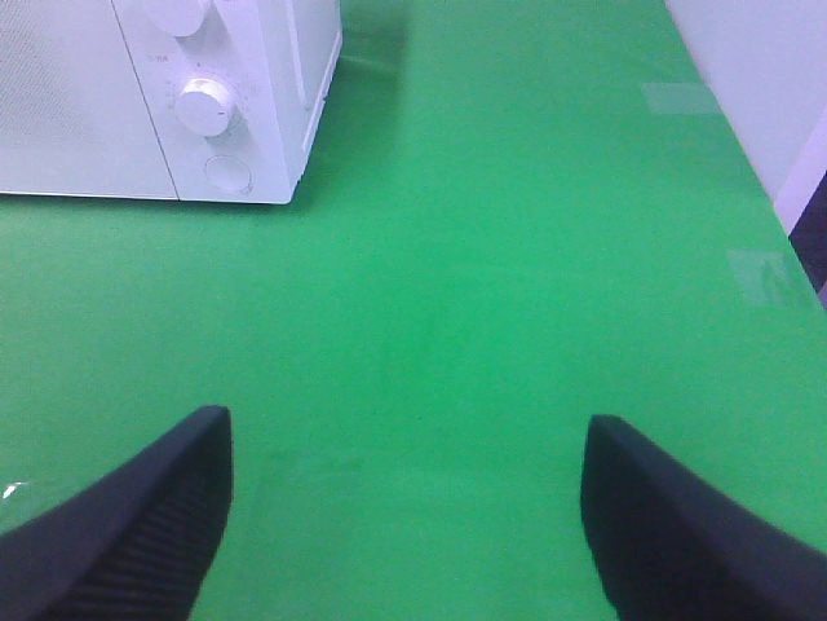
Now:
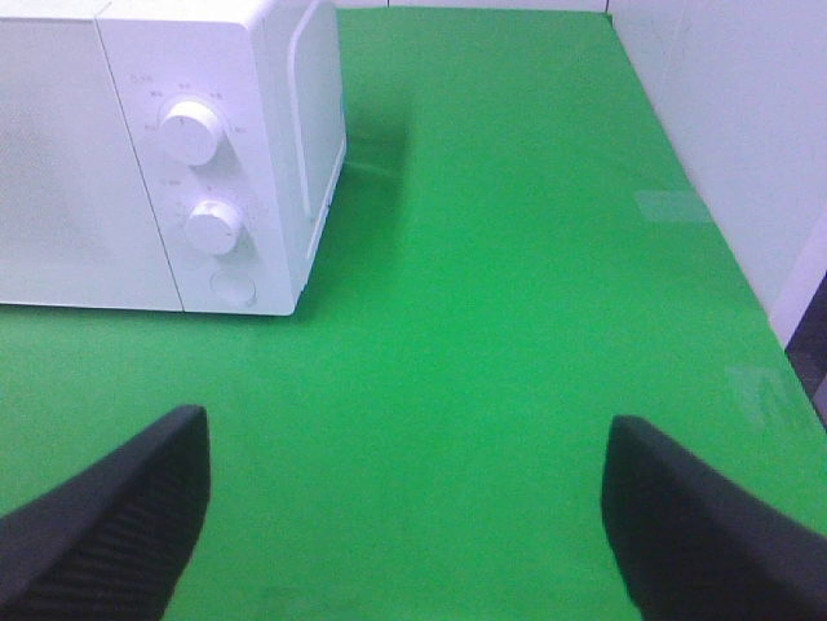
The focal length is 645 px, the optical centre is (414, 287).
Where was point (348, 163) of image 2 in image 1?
[345, 57]
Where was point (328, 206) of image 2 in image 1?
[324, 98]
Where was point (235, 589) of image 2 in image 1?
[240, 454]
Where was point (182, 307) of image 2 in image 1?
[178, 195]
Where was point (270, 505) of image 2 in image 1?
[272, 380]
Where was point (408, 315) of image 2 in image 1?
[407, 205]
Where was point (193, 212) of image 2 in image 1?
[182, 91]
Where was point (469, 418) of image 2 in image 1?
[468, 301]
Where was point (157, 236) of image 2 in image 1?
[148, 118]
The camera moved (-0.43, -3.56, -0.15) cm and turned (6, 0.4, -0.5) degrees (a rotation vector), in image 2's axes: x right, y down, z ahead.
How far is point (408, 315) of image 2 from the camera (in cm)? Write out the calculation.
In image 1: (407, 205)
Lens distortion: small
Corrected for the turn = (407, 205) rotated by (-6, -0.4, 0.5) degrees = (403, 273)
Shift in y = 273 - 315 = -42 px
Pixels from centre = 273 - 287 = -14 px
Depth = (focal length * move down - pixels from centre * move ahead) / shift = (645 * (-3.56) - (-14) * (-0.15)) / (-42) = (-2296.2 - 2.1) / (-42) = -2298.3 / (-42) = 54.7 cm
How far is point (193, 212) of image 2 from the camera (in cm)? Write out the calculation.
In image 1: (182, 91)
Lens distortion: small
Corrected for the turn = (182, 91) rotated by (-6, -0.4, 0.5) degrees = (184, 160)
Shift in y = 160 - 212 = -52 px
Pixels from centre = 160 - 287 = -127 px
Depth = (focal length * move down - pixels from centre * move ahead) / shift = (645 * (-3.56) - (-127) * (-0.15)) / (-52) = (-2296.2 - 19.05) / (-52) = -2315.25 / (-52) = 44.5 cm
